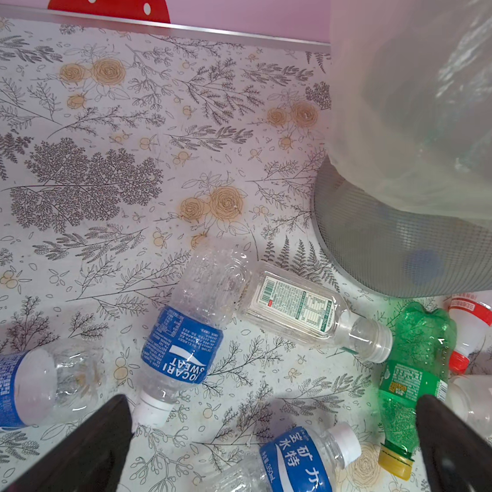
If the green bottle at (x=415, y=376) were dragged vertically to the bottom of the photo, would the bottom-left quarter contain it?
No
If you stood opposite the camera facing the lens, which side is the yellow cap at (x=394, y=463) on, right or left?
Left
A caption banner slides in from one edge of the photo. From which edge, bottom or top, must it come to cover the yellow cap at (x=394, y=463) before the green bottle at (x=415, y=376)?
Bottom
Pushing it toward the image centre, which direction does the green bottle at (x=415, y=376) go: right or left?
Left
